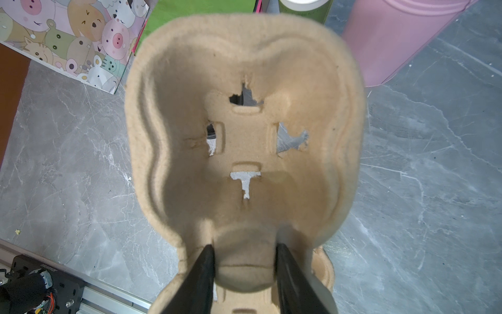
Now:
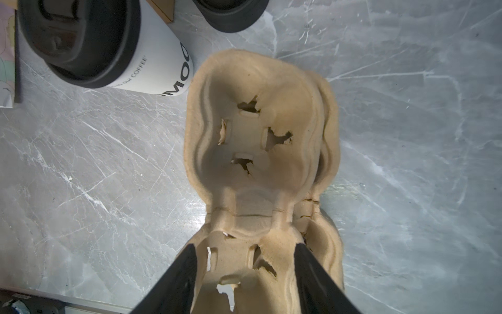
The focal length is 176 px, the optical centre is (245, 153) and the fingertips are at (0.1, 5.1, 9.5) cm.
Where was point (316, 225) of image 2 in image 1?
[318, 257]
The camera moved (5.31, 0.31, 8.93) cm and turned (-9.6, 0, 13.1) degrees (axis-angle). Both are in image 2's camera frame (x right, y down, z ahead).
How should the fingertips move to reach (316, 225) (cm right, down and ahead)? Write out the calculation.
Same point in image 1: (318, 257)
Lens distortion: small, but non-square pixels can throw off triangulation
Depth by eye ~ 14.9 cm
Right of the camera ~ 6.0 cm
Down from the camera ~ 5.7 cm
Offset = (right, down, depth) - fingertips = (6.0, 5.7, 14.9) - (0.1, 5.1, 9.5) = (5.9, 0.6, 5.4) cm
Is that point where the fingertips would close? no
